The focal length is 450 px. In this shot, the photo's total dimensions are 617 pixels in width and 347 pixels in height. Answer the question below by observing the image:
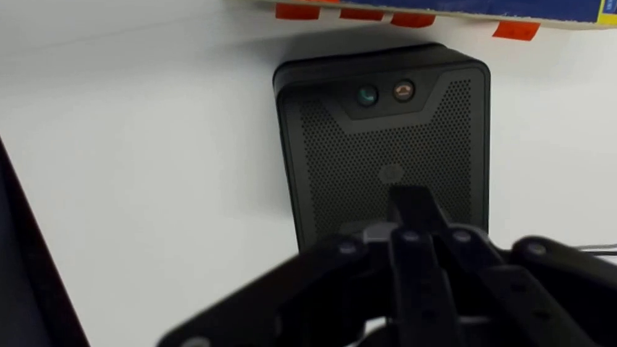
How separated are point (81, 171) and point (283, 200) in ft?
0.462

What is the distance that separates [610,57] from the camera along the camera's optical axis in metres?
0.315

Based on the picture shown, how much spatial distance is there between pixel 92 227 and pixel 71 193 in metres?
0.029

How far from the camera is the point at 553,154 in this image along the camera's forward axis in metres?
0.340

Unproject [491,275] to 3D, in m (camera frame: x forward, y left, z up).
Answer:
(0.100, -0.041, -0.023)

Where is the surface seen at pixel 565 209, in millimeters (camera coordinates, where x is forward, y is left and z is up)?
(358, -207, -29)

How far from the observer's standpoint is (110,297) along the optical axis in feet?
1.171

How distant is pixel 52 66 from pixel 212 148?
0.111m

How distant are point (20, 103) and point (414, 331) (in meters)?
0.308

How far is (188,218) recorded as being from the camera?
0.338 meters

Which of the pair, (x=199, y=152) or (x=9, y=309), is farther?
(x=9, y=309)

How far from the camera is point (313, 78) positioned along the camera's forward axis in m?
0.241

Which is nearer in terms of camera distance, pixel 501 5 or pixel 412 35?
pixel 501 5

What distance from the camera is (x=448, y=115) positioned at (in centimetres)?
24.8

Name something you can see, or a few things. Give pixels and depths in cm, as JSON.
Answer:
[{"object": "reddish-marked button", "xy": [402, 91], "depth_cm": 24.2}, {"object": "green-marked button", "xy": [367, 96], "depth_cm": 24.1}]

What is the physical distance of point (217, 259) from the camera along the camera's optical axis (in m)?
0.353

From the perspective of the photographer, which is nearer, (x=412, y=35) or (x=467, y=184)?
(x=467, y=184)

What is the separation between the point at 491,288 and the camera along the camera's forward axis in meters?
0.096
